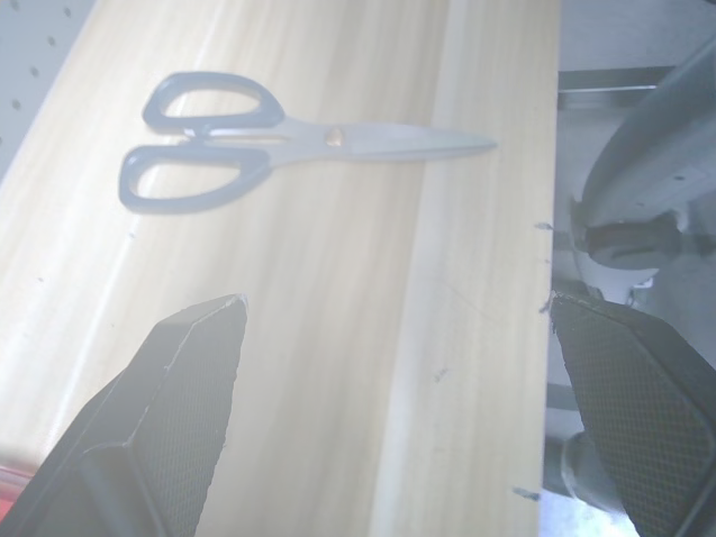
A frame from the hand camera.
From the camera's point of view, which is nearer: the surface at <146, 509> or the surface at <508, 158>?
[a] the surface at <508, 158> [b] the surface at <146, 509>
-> [b] the surface at <146, 509>
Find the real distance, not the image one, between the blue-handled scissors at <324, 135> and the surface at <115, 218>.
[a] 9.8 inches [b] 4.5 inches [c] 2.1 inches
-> [b] 4.5 inches
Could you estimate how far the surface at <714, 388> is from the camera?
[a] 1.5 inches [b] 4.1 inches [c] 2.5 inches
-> [c] 2.5 inches
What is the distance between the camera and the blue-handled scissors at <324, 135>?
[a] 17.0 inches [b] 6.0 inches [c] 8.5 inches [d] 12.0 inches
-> [c] 8.5 inches
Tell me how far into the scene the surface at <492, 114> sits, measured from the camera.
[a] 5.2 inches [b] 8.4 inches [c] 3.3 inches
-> [b] 8.4 inches
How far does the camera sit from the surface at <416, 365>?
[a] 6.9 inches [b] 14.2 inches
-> [a] 6.9 inches
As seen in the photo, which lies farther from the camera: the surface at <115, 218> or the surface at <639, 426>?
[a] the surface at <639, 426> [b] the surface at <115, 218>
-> [b] the surface at <115, 218>
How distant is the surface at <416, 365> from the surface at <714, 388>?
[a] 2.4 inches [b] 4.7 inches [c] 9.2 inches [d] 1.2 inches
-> [b] 4.7 inches
